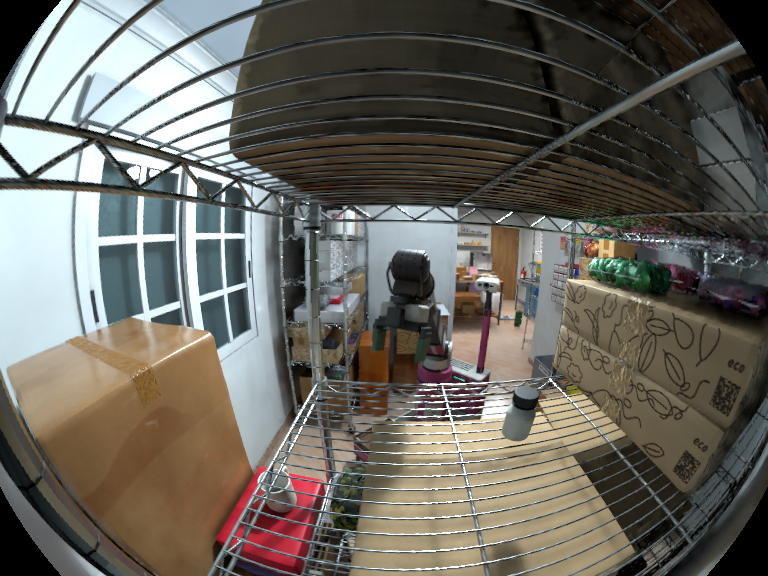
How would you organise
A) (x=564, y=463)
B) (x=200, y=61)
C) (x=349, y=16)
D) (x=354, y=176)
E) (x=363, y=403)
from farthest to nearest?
1. (x=363, y=403)
2. (x=200, y=61)
3. (x=564, y=463)
4. (x=354, y=176)
5. (x=349, y=16)

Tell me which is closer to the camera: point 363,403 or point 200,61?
point 200,61

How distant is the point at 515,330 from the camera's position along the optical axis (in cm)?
449.2

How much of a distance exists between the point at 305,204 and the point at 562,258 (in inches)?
117.04

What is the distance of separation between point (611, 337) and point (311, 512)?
0.743 m

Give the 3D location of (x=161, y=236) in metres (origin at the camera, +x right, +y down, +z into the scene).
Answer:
(-0.934, -0.216, 0.799)

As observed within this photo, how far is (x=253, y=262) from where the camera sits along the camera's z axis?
1538 millimetres

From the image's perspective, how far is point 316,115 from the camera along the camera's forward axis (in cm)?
13.9

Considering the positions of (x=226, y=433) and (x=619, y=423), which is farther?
(x=226, y=433)

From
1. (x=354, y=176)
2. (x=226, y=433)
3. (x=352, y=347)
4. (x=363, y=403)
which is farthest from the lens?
(x=363, y=403)

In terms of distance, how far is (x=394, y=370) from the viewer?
8.378 feet

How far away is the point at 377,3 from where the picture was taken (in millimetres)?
117

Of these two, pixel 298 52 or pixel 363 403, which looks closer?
pixel 298 52

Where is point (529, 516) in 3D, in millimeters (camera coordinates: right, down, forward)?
(226, 356, 248)

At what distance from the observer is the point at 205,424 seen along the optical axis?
16.28 inches

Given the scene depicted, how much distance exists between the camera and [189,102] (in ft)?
2.410

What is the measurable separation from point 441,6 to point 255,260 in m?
1.722

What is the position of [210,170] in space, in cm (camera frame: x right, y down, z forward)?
(-14.1, -9.6, 16.5)

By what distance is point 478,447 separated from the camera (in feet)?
1.428

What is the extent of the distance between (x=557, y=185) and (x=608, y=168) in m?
0.084

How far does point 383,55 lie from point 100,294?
1035 millimetres

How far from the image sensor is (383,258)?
294.5cm

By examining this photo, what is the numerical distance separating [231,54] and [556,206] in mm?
1443
